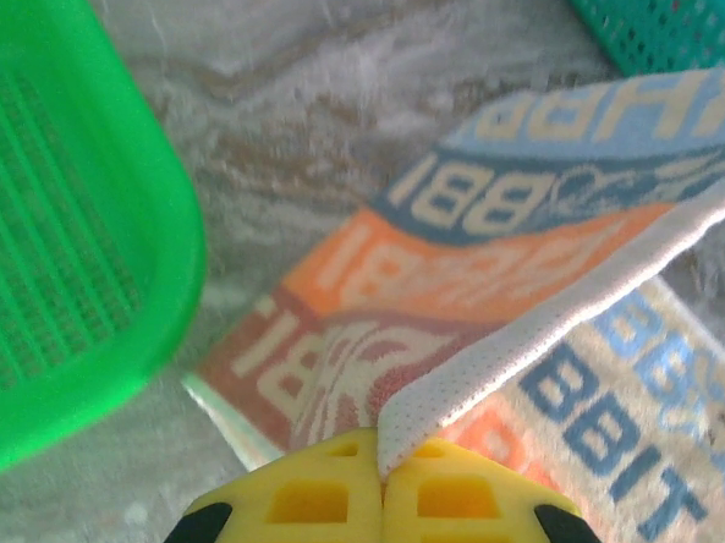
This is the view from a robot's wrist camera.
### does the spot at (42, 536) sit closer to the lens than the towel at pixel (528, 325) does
No.

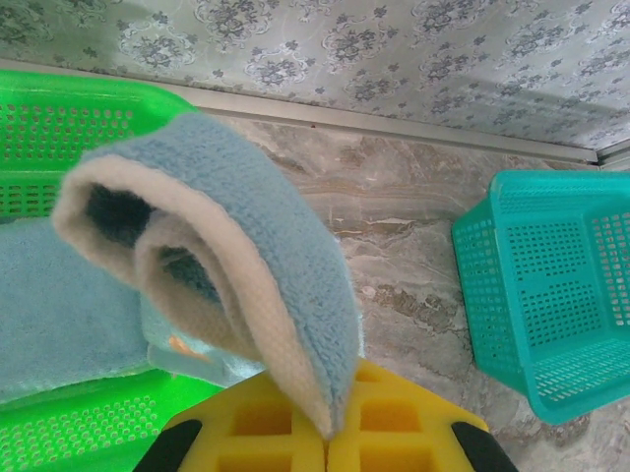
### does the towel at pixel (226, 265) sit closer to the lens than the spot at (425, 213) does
Yes.

